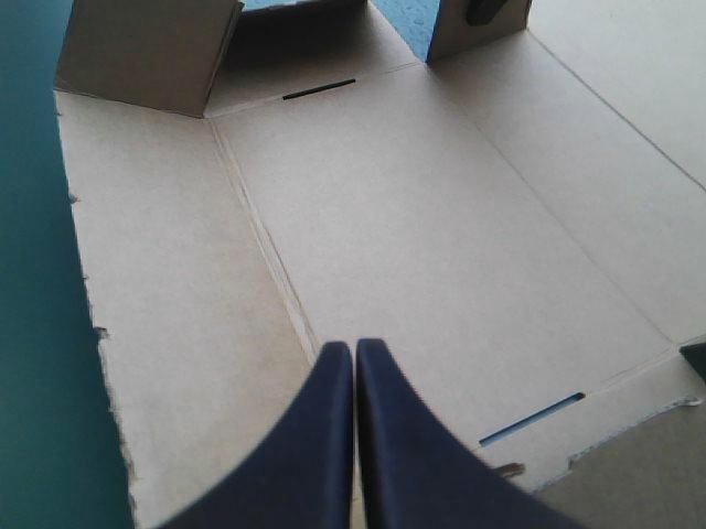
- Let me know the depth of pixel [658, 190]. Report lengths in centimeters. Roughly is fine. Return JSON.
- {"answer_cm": 36}
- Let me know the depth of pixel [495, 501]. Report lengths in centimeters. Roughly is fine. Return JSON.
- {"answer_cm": 6}
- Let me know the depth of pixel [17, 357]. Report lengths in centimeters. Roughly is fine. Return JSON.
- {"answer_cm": 29}
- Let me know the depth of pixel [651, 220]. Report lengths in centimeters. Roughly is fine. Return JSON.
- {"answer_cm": 34}
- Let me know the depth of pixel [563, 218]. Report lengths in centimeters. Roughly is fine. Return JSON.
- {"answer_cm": 34}
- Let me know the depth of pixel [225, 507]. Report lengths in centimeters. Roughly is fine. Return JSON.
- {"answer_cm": 6}
